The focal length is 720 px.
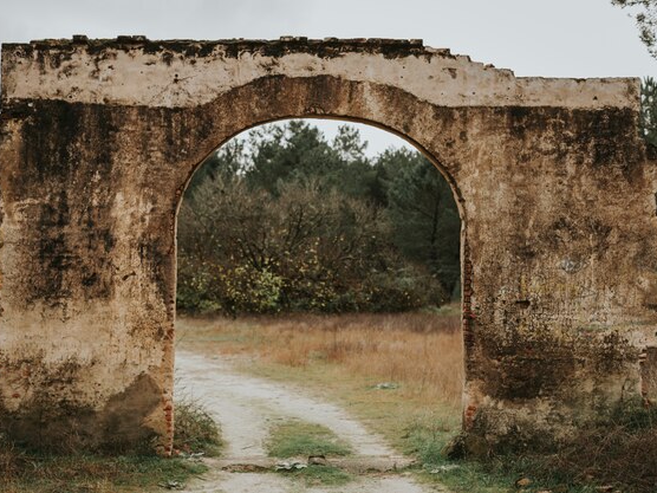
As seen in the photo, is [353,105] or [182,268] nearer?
[353,105]

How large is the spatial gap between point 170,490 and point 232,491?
0.49 m

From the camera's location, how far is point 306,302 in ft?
73.3

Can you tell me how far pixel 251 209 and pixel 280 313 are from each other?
3.67m

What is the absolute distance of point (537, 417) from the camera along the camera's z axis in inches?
265

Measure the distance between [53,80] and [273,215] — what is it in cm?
1653

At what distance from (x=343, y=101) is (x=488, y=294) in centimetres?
226

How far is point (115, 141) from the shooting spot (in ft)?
21.9

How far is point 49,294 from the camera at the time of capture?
6.58m

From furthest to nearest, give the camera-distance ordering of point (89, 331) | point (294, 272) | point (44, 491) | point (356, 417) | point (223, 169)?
point (223, 169)
point (294, 272)
point (356, 417)
point (89, 331)
point (44, 491)

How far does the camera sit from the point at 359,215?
25001mm

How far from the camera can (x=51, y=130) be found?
6674mm

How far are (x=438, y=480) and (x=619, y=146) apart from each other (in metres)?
3.55

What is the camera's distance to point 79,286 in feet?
21.6

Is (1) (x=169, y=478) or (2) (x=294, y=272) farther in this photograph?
(2) (x=294, y=272)

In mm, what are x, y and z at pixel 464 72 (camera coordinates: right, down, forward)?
(1287, -1639, 6842)

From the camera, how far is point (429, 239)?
94.4 feet

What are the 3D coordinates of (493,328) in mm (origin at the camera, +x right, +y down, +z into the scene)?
(1538, 761, 6771)

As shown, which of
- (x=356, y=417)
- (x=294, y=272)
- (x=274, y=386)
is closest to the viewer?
(x=356, y=417)

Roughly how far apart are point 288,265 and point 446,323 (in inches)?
221

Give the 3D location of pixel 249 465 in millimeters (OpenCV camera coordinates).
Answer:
(-731, 2033, 6718)

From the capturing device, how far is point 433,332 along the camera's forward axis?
17.1 m

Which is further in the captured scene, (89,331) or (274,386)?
(274,386)
